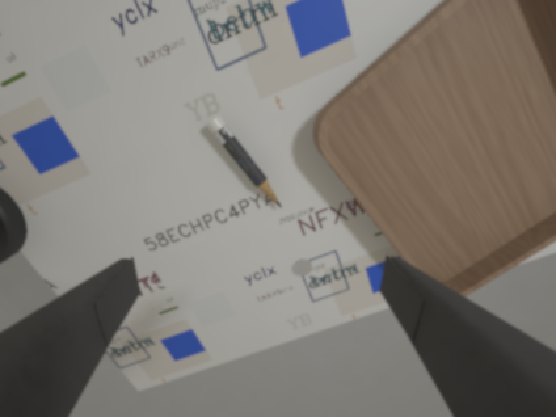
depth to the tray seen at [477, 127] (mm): 270
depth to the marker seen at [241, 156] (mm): 251
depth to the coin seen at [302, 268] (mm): 306
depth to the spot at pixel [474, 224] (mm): 304
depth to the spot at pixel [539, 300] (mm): 1272
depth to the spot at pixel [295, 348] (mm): 1260
